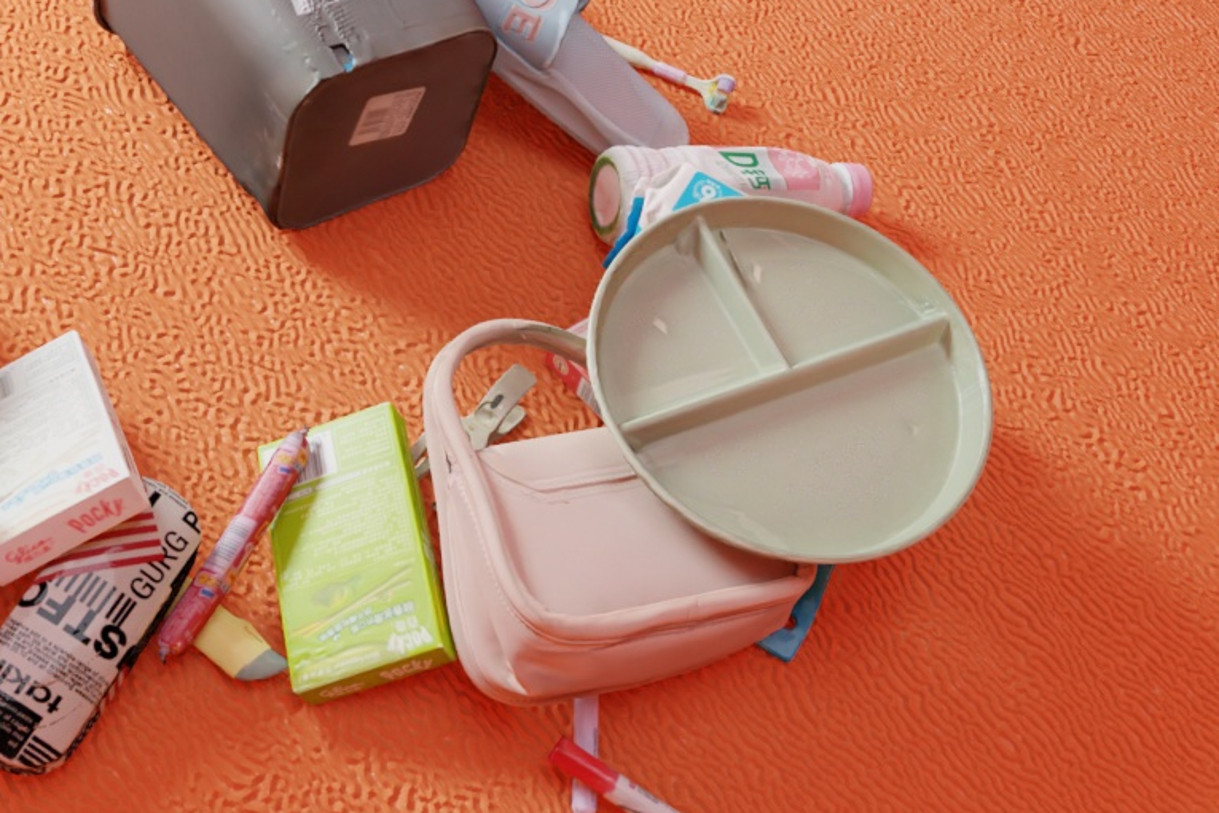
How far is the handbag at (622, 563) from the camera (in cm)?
81.1
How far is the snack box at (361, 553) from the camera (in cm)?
80.3
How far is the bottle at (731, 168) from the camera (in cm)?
100.5
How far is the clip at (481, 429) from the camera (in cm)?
87.7
